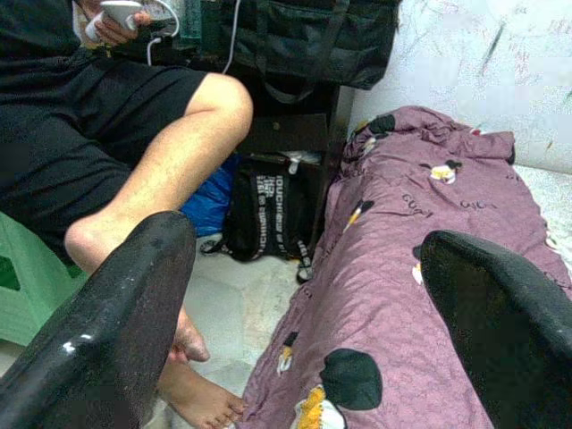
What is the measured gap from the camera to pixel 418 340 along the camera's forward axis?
54.7 centimetres

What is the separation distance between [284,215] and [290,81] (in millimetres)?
430

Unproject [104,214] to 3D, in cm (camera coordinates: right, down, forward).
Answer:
(-24.6, 0.1, 48.4)

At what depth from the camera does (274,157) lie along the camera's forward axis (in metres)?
1.10

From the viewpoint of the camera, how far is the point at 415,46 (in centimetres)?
119.2

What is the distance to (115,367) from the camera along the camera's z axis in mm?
59

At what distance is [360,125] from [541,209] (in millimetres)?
618

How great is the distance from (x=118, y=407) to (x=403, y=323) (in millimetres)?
573

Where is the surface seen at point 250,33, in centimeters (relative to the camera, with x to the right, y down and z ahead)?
(-9.3, -44.7, 90.0)

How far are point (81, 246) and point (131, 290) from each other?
45.8 cm

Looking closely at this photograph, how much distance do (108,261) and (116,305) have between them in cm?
1.3

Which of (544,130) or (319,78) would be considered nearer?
(319,78)

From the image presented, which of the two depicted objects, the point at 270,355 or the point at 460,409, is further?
the point at 270,355

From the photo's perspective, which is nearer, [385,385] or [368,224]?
[385,385]

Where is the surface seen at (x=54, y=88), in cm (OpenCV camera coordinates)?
(-40.3, -21.5, 62.6)

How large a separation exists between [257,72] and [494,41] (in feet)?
2.50

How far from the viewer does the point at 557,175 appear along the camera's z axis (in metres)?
1.21

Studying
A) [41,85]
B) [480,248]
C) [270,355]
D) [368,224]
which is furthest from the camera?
[270,355]

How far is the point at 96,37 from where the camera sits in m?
0.68

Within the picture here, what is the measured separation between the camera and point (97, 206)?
57.0 centimetres

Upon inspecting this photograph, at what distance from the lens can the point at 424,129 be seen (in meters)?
1.21

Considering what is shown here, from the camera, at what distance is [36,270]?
2.339 ft

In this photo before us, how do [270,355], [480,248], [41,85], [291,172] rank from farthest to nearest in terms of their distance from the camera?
[291,172] → [270,355] → [41,85] → [480,248]
